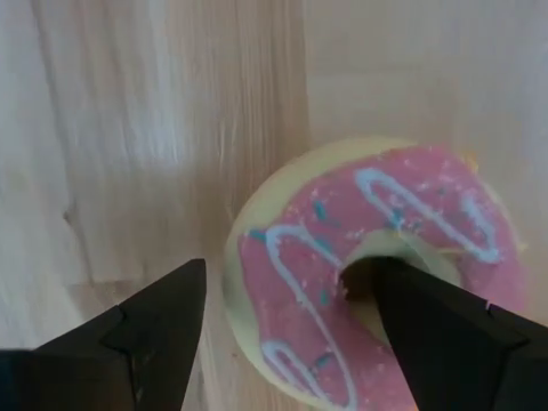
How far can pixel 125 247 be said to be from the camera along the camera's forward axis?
12.0 centimetres

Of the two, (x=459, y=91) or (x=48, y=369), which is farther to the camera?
(x=459, y=91)

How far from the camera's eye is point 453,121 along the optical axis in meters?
0.118

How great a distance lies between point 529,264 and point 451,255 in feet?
0.193

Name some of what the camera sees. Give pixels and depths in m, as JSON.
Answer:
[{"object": "pink-iced doughnut", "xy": [296, 265], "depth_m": 0.092}]

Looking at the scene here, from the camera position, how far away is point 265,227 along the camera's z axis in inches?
3.68

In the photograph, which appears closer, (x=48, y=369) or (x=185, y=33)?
(x=48, y=369)

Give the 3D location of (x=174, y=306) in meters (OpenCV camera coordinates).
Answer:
(-0.021, 0.021, 0.075)

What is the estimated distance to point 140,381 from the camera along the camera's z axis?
2.35 inches

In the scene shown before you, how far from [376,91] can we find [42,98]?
10.2 cm

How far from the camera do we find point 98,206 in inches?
4.61

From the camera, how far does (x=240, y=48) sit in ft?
0.360

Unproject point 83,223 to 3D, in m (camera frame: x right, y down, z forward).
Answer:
(-0.062, 0.006, 0.118)

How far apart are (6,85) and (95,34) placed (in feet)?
0.103

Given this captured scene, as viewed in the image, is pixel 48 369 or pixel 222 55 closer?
pixel 48 369

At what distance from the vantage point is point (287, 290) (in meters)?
0.093

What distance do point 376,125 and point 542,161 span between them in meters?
0.057

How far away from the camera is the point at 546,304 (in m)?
0.134
